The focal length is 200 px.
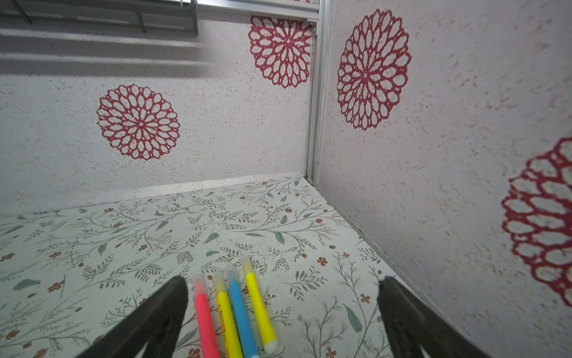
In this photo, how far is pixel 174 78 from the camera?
0.477m

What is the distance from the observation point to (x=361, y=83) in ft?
1.433

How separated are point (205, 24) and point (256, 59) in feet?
0.425

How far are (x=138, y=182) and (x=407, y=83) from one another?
650 millimetres

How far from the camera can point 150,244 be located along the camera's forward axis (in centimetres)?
36.4

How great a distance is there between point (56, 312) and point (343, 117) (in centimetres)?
59.4

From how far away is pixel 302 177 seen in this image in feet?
2.056

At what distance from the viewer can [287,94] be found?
57.7 centimetres

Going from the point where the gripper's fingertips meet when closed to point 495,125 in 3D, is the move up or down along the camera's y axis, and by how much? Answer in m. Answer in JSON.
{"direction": "up", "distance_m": 0.104}

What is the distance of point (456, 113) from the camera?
0.271 metres

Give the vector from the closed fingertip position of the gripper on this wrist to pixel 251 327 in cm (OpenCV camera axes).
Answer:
(-3.7, 12.1, 14.4)

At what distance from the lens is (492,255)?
0.249m

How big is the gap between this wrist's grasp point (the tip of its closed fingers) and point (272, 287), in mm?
227

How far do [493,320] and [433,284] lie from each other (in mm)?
76

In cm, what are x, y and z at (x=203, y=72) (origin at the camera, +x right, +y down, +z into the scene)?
(-19.8, -23.4, 49.1)

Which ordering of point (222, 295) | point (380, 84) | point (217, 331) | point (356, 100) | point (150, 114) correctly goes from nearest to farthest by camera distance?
1. point (217, 331)
2. point (222, 295)
3. point (380, 84)
4. point (356, 100)
5. point (150, 114)

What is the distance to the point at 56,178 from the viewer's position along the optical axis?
1.546ft

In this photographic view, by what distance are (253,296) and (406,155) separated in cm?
32.7

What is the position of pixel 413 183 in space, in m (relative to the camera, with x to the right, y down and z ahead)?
(0.224, 0.016, 0.344)

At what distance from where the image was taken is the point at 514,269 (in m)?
0.230

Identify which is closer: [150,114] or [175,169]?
[150,114]

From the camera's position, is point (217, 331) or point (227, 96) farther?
point (227, 96)

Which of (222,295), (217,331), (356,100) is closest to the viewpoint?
(217,331)

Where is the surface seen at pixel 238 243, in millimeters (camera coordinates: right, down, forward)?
(-85, 122, 371)

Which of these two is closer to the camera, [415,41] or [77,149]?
[415,41]

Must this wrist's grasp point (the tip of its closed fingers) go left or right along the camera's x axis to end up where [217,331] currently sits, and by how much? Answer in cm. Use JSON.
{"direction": "left", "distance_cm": 8.0}

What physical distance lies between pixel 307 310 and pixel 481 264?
0.236m
